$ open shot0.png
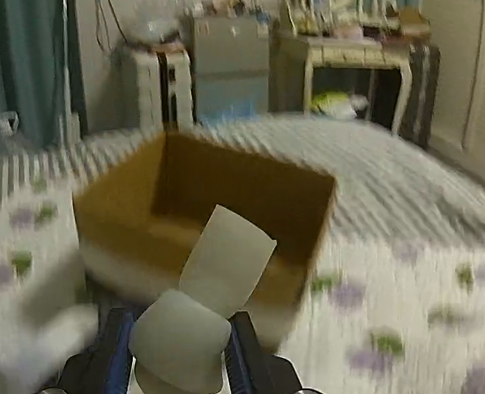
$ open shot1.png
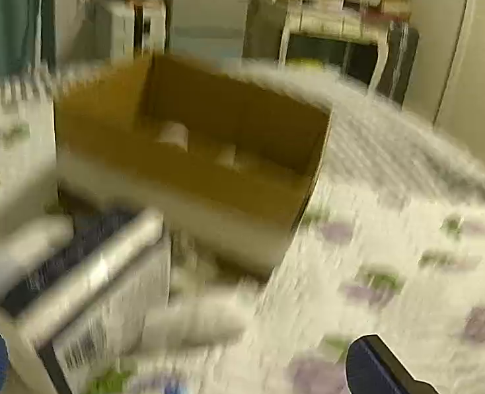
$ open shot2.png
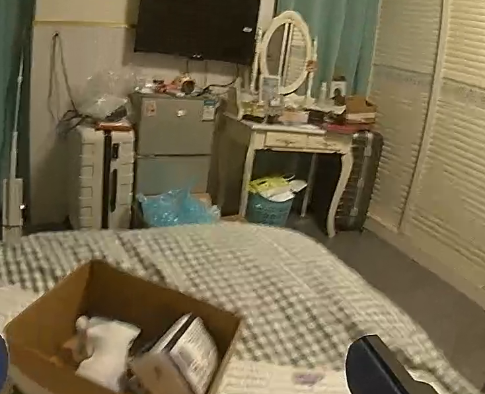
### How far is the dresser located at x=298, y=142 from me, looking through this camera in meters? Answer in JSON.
{"result_m": 2.27}

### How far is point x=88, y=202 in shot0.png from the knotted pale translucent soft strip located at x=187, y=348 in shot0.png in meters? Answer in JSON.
{"result_m": 0.29}

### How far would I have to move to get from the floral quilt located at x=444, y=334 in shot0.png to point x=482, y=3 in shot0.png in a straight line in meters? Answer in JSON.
{"result_m": 2.45}

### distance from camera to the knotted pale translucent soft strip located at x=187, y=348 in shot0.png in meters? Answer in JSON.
{"result_m": 0.11}

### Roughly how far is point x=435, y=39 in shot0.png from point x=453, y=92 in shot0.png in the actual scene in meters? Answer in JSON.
{"result_m": 0.39}

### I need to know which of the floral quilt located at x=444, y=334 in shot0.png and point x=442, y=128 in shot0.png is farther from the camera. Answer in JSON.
{"result": "point x=442, y=128 in shot0.png"}

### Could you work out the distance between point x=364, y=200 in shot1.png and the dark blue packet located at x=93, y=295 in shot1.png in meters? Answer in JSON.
{"result_m": 0.37}

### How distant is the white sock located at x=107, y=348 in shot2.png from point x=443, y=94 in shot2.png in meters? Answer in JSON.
{"result_m": 2.44}

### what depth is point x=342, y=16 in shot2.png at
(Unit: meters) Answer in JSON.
{"result_m": 2.50}

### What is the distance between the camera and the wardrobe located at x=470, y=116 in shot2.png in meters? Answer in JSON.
{"result_m": 2.09}

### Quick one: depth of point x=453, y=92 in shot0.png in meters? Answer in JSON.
{"result_m": 2.39}

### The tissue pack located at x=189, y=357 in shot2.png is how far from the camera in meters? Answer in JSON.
{"result_m": 0.41}

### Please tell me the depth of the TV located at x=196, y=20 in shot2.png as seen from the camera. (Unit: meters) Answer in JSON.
{"result_m": 2.11}

